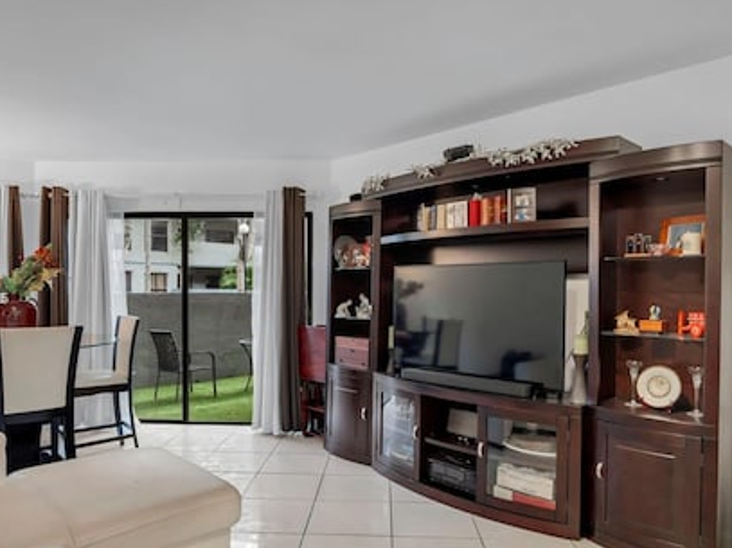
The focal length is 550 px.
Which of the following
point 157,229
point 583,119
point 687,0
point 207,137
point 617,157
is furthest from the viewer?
point 157,229

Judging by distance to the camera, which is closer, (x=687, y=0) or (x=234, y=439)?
(x=687, y=0)

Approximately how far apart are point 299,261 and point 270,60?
2.30m

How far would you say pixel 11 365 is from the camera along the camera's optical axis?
125 inches

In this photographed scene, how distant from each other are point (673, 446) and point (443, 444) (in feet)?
4.42

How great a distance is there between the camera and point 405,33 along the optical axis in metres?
2.65

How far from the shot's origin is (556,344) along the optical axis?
3.04 metres

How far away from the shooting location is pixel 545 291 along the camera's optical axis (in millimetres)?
3115

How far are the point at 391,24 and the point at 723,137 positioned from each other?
1.82 m

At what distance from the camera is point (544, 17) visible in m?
2.50

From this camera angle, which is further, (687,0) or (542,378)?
(542,378)

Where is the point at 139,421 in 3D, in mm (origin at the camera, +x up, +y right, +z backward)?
(-1457, -2235, -5298)

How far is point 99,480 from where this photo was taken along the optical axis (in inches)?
88.2

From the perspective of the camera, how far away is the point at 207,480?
2340mm

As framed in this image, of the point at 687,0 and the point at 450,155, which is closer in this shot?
the point at 687,0

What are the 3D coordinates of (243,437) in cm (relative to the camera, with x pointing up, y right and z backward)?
(-148, -110, -486)

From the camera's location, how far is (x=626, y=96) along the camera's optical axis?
328 centimetres

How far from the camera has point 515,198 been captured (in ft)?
11.0

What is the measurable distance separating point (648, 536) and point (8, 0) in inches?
149

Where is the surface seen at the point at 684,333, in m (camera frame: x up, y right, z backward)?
(-0.30, 1.59, -2.77)

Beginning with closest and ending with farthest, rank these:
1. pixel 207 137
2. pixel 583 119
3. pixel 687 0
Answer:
pixel 687 0, pixel 583 119, pixel 207 137

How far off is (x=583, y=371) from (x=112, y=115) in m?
3.54

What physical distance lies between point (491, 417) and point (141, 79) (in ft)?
9.41
